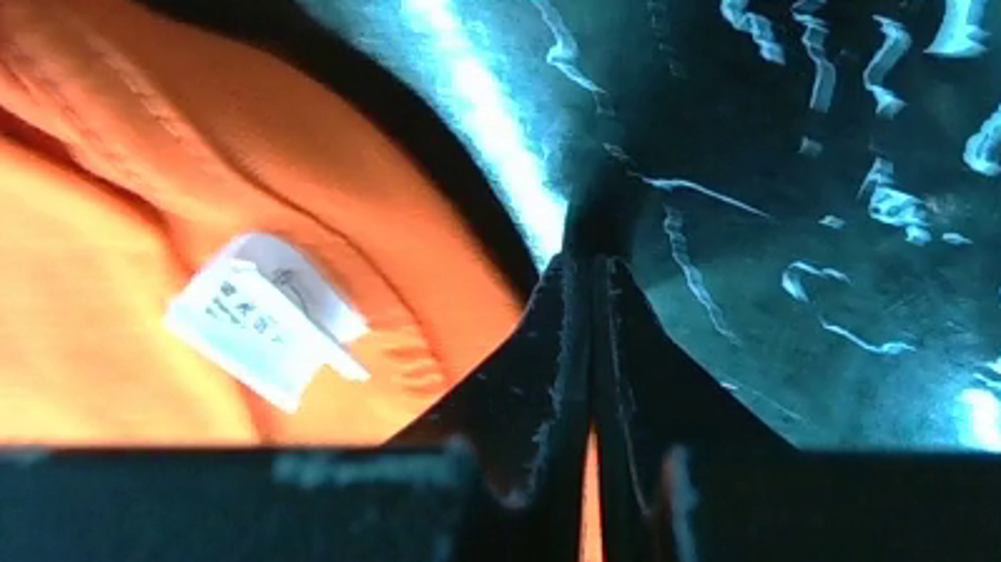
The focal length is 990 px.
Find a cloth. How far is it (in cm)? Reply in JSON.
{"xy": [26, 154], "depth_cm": 12.8}
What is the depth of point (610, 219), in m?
0.147
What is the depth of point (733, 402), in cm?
9.1
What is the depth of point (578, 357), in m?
0.104
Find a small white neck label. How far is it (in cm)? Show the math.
Location: (259, 312)
Edge pixels: (241, 377), (318, 275)
Size in pixels = √((318 − 241)² + (377 − 275)²) = 128 px
Physical size ≈ 1.9 cm
Depth = focal length × physical size ÷ size in pixels = 990 × 1.9 ÷ 128 = 14.7 cm
